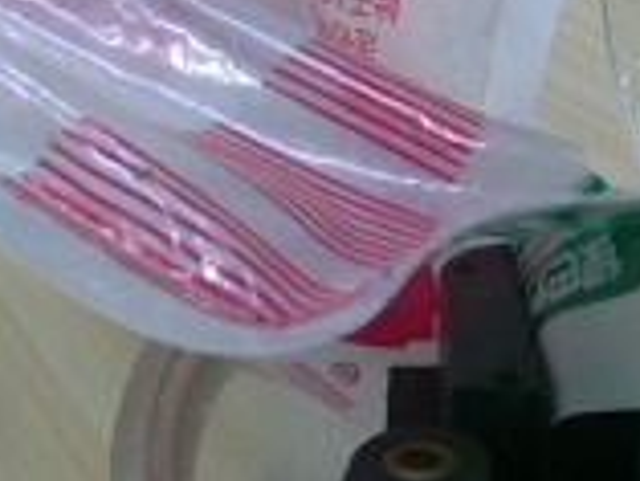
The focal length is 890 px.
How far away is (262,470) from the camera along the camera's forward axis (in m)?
0.226

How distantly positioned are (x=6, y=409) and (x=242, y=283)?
165 millimetres

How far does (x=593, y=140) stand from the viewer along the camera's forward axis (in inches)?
10.32

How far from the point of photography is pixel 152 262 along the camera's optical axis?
11.4 centimetres

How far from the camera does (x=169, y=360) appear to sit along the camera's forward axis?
121mm

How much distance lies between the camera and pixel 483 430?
7.5 cm

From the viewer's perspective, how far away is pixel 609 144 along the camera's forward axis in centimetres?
26.0

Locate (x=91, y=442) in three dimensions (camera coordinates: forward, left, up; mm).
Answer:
(244, 60, -54)

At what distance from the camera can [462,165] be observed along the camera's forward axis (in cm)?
12.5

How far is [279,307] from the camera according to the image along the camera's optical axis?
11.8 cm

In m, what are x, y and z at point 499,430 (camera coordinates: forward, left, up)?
(0.075, -0.016, -0.016)

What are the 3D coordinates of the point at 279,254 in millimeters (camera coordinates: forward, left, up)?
(119, 5, -2)

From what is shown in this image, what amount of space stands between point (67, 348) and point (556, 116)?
162 millimetres

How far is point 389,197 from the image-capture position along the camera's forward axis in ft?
0.408
